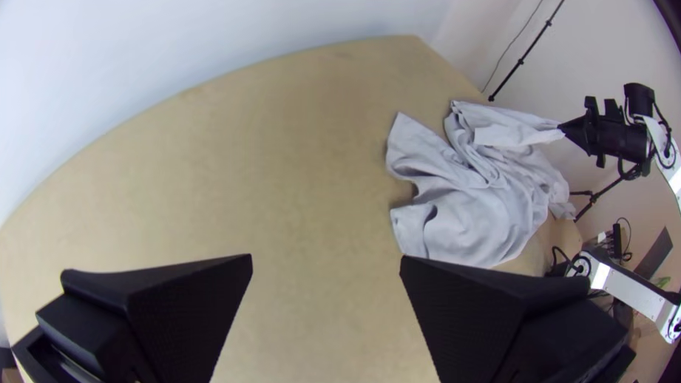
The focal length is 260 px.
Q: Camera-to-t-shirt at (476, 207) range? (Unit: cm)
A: 37.6 centimetres
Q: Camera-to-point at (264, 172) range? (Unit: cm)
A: 32.4 centimetres
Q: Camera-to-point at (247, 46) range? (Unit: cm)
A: 39.8 centimetres
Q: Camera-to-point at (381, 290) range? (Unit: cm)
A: 29.1 centimetres
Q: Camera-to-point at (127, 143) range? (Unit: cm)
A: 28.8 centimetres
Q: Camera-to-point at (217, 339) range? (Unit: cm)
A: 6.9 centimetres
